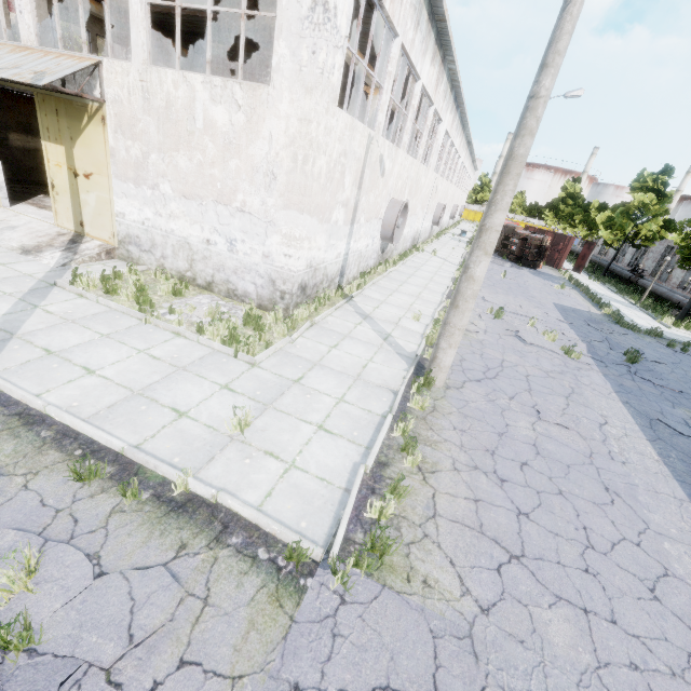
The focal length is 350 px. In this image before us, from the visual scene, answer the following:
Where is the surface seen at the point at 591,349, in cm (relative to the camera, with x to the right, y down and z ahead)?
(924, 14, 1300)

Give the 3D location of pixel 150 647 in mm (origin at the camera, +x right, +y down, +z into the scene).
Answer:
(-1703, 2637, 3020)

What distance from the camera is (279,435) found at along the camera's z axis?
5656 mm

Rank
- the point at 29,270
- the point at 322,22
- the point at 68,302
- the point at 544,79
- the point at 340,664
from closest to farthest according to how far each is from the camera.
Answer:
the point at 340,664 → the point at 544,79 → the point at 322,22 → the point at 68,302 → the point at 29,270

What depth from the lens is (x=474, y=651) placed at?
349 cm

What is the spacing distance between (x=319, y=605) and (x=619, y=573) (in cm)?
410

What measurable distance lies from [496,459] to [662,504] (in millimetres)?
2937

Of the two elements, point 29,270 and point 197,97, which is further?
point 29,270

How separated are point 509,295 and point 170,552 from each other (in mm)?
19149

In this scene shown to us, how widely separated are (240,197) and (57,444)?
22.8 ft

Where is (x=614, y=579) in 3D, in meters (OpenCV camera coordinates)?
(3.55, 3.08, 4.55)

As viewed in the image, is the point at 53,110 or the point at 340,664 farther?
the point at 53,110

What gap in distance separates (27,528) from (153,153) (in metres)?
9.54

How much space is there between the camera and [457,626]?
3660mm

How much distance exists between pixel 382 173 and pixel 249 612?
1397 centimetres

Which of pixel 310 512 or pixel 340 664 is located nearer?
pixel 340 664

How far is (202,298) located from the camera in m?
9.96

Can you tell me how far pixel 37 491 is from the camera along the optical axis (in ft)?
13.2

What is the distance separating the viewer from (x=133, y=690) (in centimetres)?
277

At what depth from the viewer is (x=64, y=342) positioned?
22.1 ft

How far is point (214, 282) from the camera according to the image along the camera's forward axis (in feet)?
34.0

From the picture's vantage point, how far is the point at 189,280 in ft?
35.0

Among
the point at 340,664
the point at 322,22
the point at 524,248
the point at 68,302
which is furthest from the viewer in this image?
the point at 524,248
